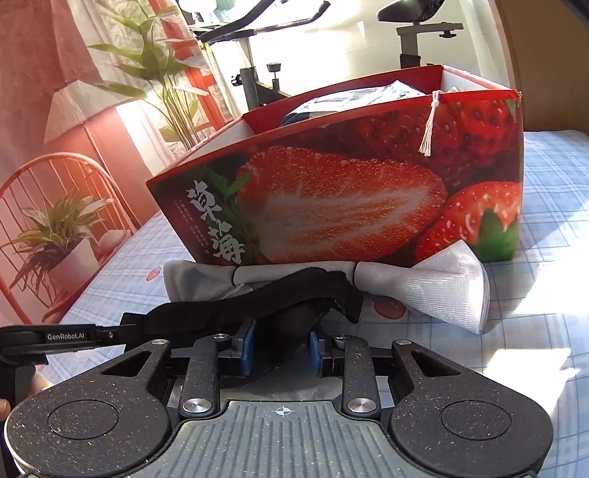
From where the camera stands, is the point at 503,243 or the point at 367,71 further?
the point at 367,71

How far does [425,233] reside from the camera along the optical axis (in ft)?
0.594

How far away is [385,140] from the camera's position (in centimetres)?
15.1

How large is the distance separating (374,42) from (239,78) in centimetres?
55.0

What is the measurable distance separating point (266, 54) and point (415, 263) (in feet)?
4.043

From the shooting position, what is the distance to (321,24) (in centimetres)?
89.0

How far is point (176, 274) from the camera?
266 millimetres

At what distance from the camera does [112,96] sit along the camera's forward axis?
56.6cm

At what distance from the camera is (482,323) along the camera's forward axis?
136mm

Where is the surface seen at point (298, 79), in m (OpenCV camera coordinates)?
(0.027, -0.720, 1.107)

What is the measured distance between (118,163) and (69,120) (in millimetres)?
192

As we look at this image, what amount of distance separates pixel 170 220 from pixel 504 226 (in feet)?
0.939

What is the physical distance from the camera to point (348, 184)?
0.581ft

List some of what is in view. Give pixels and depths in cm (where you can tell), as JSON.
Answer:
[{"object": "grey woven bow tie", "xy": [435, 286]}, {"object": "glossy red strawberry-print carton", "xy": [349, 206], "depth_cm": 18.7}]

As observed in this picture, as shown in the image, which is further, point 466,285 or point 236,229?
point 236,229

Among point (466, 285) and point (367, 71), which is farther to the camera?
point (367, 71)

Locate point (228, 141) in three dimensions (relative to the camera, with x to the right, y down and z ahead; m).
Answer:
(-0.086, -0.133, 0.353)

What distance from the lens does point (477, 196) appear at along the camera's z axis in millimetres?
151
